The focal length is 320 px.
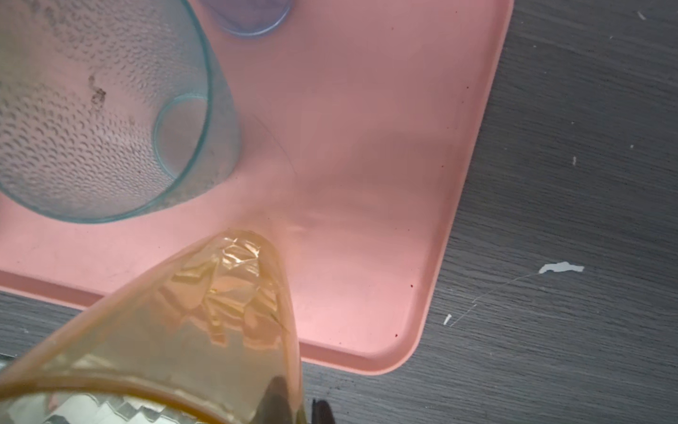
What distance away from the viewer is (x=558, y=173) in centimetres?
23.6

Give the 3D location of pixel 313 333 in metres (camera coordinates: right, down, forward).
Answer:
(-0.019, 0.081, 0.219)

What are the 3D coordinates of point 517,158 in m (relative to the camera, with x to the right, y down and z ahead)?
(0.122, -0.034, 0.232)

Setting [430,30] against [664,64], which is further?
[664,64]

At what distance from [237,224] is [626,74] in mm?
281

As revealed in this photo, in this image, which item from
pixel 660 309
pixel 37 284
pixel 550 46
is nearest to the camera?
pixel 37 284

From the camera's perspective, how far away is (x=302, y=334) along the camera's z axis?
21.8 cm

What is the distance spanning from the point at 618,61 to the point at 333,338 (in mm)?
262

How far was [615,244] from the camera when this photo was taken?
24.4cm

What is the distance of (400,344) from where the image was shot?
22.5cm

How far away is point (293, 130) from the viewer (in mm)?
210

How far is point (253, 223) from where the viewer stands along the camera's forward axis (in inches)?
8.28

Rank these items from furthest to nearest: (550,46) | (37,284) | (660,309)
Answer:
(660,309) → (550,46) → (37,284)

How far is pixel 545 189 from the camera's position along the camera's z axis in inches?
9.26

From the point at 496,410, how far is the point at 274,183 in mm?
228

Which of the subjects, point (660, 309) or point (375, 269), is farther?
point (660, 309)

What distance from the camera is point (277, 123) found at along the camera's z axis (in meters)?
0.209

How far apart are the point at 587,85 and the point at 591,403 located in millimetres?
218

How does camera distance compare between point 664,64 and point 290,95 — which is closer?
point 290,95

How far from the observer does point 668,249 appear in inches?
9.79

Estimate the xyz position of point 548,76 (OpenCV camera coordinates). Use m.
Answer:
(0.139, -0.084, 0.231)

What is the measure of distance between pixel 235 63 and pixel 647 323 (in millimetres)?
342

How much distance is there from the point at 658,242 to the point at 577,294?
0.067 meters
